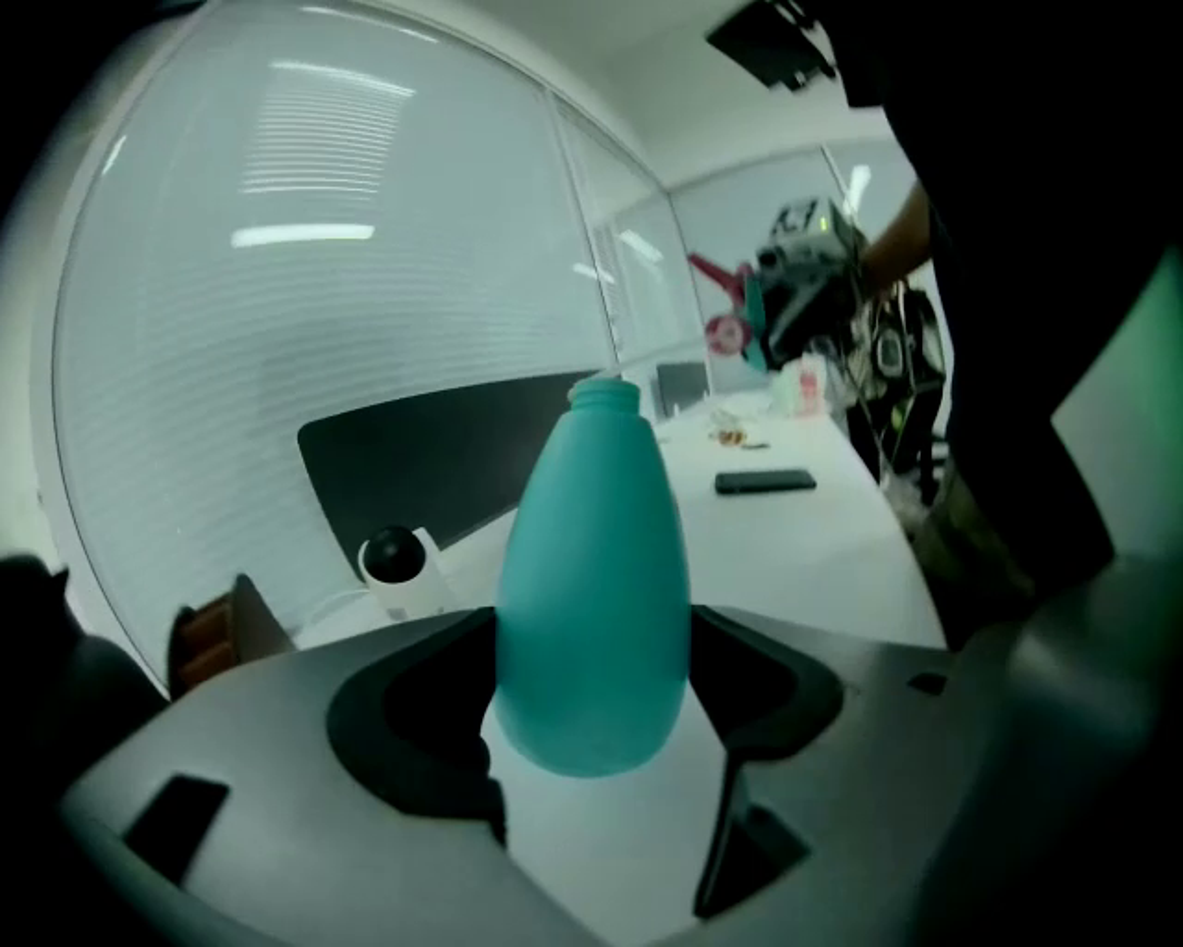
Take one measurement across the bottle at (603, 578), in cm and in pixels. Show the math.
Real span: about 5.7 cm
Edge pixels: (501, 578), (688, 578)
Span in pixels = 688 - 501 = 187 px
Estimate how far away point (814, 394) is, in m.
0.661
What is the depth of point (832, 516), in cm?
26.3
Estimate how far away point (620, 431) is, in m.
0.085
